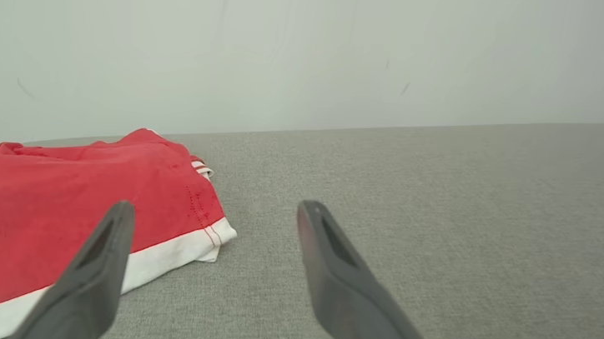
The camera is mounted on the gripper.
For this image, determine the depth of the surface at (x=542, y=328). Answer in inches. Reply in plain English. 9.7 inches, roughly.
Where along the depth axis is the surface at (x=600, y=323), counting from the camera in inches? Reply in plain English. About 10.0 inches.
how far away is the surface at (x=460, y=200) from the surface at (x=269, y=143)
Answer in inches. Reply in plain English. About 7.5 inches.
